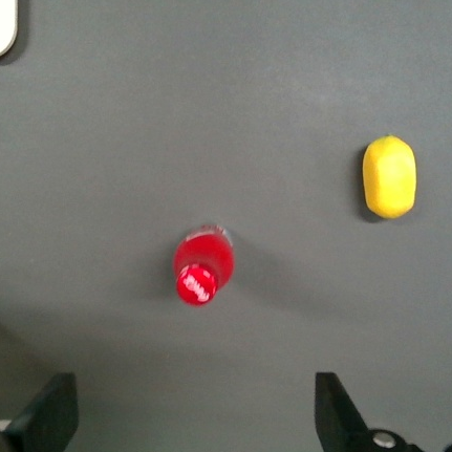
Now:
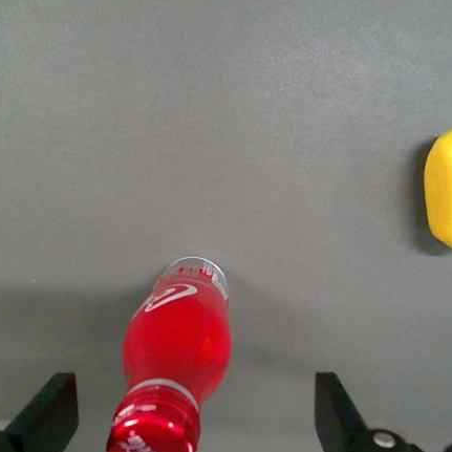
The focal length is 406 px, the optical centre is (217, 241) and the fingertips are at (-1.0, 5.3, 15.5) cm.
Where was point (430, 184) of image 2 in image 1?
[366, 174]
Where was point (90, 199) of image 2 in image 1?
[142, 183]
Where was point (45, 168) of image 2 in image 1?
[113, 162]
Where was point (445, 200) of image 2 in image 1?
[372, 184]
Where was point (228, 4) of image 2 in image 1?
[234, 57]
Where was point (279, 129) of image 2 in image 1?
[267, 137]
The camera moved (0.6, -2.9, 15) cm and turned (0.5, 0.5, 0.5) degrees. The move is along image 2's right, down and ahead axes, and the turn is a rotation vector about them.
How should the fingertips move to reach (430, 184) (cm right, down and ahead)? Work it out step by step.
In image 1: (366, 174)
Lens distortion: small
With the camera's turn undone = (366, 174) rotated by (-0.5, -0.5, -0.5) degrees = (361, 177)
Shift in x = 361 - 430 = -69 px
Pixels from centre = 361 - 217 = 144 px
Depth = (focal length * move right - pixels from centre * move ahead) / shift = (406 * 0.6 - 144 * 15) / (-69) = (243.6 - 2160) / (-69) = -1916.4 / (-69) = 27.8 cm
Right of the camera: about 14.8 cm
Down from the camera: about -4.0 cm
Offset = (right, down, depth) - fingertips = (14.8, -4.0, 27.8) - (-1.0, 5.3, 15.5) = (15.8, -9.3, 12.3) cm
Would the fingertips close on that exact spot? no
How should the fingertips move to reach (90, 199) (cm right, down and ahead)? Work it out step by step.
In image 1: (142, 183)
Lens distortion: small
With the camera's turn undone = (142, 183) rotated by (-0.5, -0.5, -0.5) degrees = (138, 187)
Shift in x = 138 - 90 = 48 px
Pixels from centre = 138 - 217 = -79 px
Depth = (focal length * move right - pixels from centre * move ahead) / shift = (406 * 0.6 - (-79) * 15) / 48 = (243.6 - (-1185)) / 48 = 1428.6 / 48 = 29.8 cm
Right of the camera = (x - centre x) * depth / focal length = (90 - 217) * 29.8 / 406 = -9.3 cm
Down from the camera = (y - centre y) * depth / focal length = (199 - 241) * 29.8 / 406 = -3.1 cm
Offset = (right, down, depth) - fingertips = (-9.3, -3.1, 29.8) - (-1.0, 5.3, 15.5) = (-8.3, -8.4, 14.3) cm
Would the fingertips close on that exact spot? no
